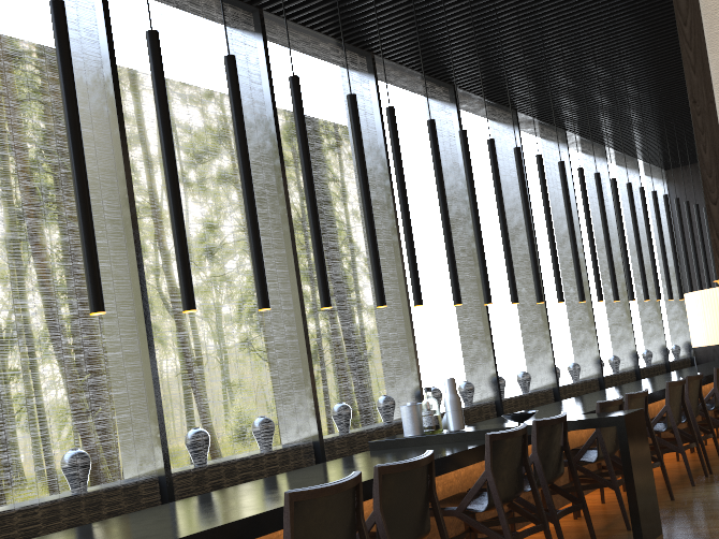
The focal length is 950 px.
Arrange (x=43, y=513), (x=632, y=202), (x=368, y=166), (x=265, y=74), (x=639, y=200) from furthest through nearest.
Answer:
(x=639, y=200)
(x=632, y=202)
(x=368, y=166)
(x=265, y=74)
(x=43, y=513)

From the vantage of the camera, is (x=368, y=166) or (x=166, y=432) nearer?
(x=166, y=432)

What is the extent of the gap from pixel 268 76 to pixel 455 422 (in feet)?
9.38

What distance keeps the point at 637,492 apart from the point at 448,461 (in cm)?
116

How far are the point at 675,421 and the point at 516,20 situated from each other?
3.51 m

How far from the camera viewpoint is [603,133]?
12.5 m

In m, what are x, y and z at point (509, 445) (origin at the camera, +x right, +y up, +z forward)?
(0.76, -0.88, 4.72)

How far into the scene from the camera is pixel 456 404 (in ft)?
19.9

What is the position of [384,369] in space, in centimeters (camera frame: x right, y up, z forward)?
(22, -87, 818)

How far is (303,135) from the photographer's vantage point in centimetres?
517

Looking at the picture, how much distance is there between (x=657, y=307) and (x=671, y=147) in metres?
2.40

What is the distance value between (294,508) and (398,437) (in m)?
3.03

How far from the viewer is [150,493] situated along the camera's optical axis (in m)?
5.43

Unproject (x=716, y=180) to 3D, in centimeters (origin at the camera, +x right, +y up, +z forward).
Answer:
(147, 37, 389)

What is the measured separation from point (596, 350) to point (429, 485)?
26.5 feet

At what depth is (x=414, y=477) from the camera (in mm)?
3929

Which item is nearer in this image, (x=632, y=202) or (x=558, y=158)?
(x=632, y=202)

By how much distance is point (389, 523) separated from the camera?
3.81 m

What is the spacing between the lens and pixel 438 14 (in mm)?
7661

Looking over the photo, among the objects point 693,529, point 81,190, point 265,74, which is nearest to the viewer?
point 81,190

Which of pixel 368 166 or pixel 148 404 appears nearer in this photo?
pixel 148 404

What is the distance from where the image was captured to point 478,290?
9.36m

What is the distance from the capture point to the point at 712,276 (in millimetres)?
15354
